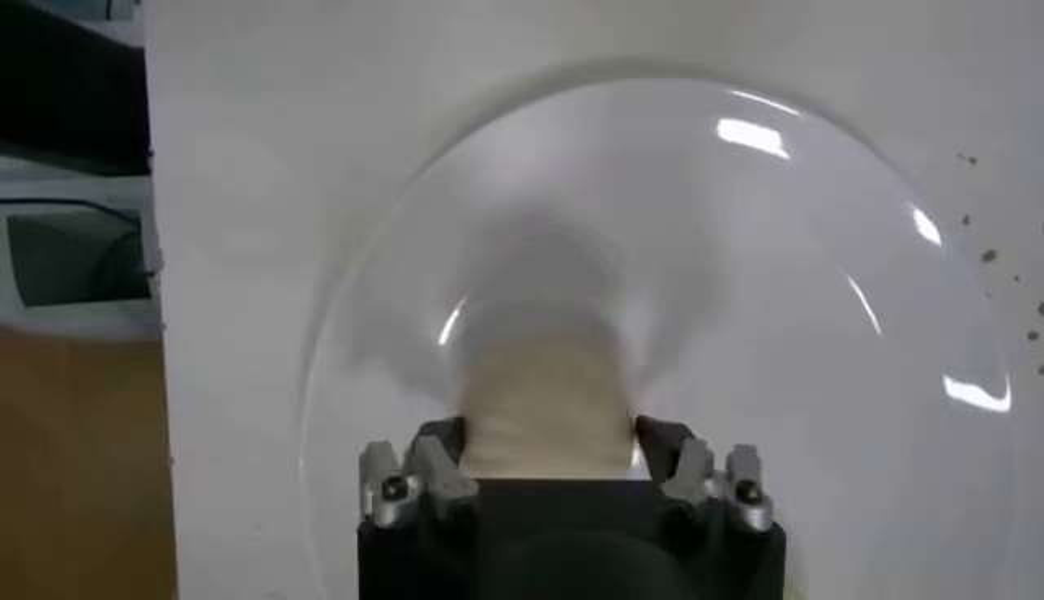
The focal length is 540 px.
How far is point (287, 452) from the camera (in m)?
0.24
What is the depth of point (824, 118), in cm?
26.7
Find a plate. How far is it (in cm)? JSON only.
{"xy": [661, 207], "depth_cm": 25.2}
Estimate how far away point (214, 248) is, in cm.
24.3
